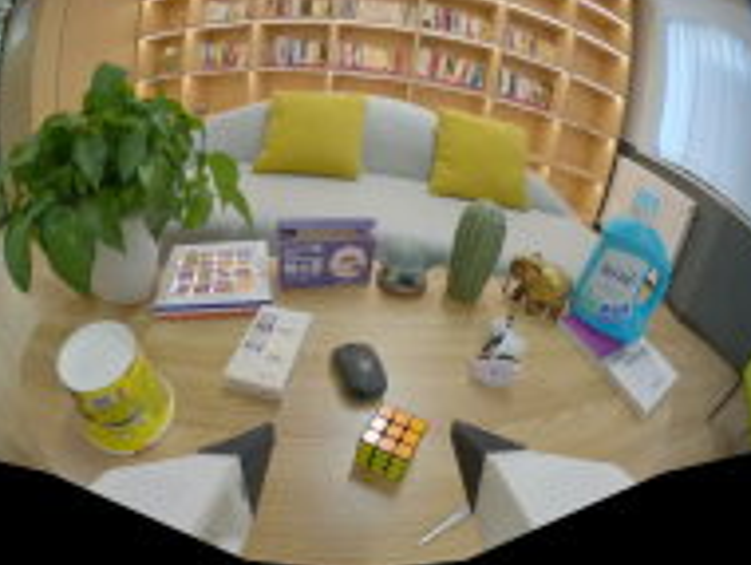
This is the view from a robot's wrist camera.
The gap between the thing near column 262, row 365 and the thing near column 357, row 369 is 4 centimetres.
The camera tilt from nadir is 56 degrees.
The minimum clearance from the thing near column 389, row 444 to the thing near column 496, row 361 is 14 centimetres.
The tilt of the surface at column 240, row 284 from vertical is 87 degrees.
